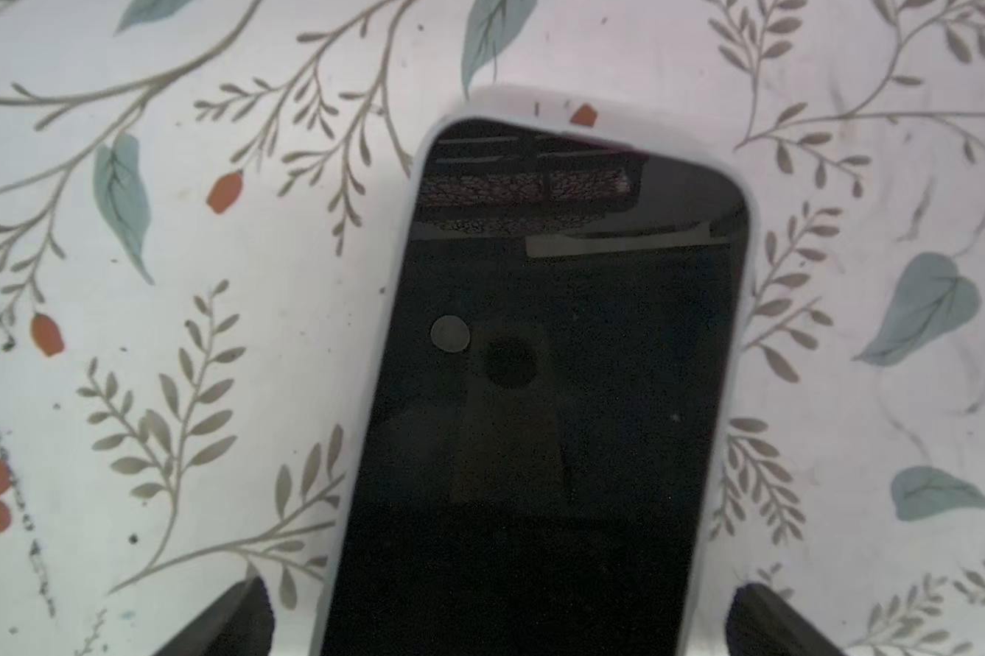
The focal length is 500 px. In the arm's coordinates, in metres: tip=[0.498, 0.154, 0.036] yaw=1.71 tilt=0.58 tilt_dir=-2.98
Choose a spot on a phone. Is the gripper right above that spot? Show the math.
Phone: pixel (500, 629)
Going straight down, the gripper lands at: (499, 595)
Offset right in the image ~ 0.000 m
Offset up in the image ~ -0.006 m
Image right, in the arm's axes = (cos(yaw), sin(yaw)) = (cos(1.71), sin(1.71)) = (-0.139, 0.990)
Image up, in the arm's axes = (-sin(yaw), cos(yaw)) = (-0.990, -0.139)
Move = offset right * image right + offset up * image up = 0.000 * (-0.139, 0.990) + (-0.006) * (-0.990, -0.139) = (0.006, 0.001) m
Target = tip + move = (0.498, 0.154) + (0.006, 0.001) = (0.504, 0.155) m
Distance to move = sqrt(0.006**2 + 0.001**2) = 0.006 m
Lined up (within 0.02 m)? 0.006 < 0.02, so yes
